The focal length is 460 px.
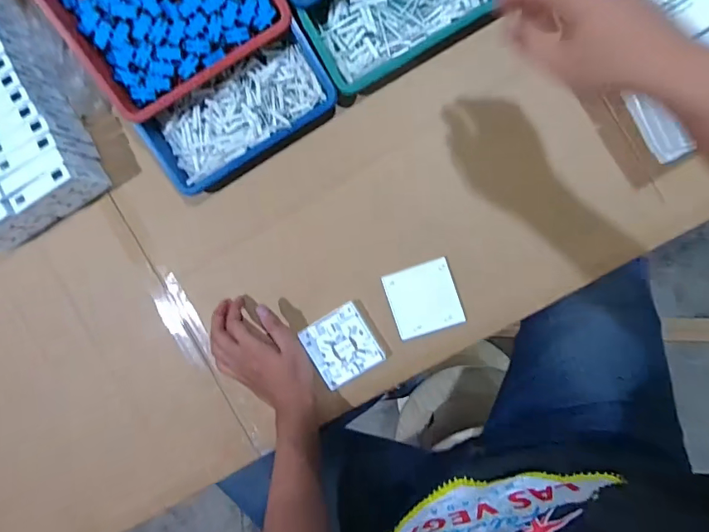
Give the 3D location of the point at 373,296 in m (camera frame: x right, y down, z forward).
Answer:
(0.025, 0.040, 0.617)

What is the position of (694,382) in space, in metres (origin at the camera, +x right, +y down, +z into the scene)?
(0.967, 0.331, 1.319)

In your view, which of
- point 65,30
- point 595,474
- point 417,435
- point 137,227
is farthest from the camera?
point 417,435

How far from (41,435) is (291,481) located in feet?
1.359

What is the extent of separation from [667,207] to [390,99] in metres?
0.360

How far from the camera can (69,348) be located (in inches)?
25.62

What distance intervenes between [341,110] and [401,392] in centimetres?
70.9

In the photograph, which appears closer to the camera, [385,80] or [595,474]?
[595,474]

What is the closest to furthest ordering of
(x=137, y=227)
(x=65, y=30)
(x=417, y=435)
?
(x=65, y=30), (x=137, y=227), (x=417, y=435)

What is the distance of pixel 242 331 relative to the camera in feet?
1.932

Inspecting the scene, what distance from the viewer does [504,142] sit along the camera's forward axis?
57.7cm

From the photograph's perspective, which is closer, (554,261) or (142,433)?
(554,261)

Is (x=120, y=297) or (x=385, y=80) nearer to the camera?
(x=385, y=80)

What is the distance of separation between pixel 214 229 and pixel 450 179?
12.80 inches

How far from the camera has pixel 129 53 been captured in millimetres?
548

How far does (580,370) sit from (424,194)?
29.9 centimetres

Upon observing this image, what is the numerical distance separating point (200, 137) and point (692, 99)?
1.708 feet

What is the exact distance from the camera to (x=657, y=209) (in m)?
0.559

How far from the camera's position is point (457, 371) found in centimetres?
100.6

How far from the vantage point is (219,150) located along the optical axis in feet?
1.973

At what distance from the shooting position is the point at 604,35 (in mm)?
339

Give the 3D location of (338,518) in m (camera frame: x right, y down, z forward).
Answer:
(-0.021, 0.328, 0.603)

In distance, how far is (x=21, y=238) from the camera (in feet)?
2.103
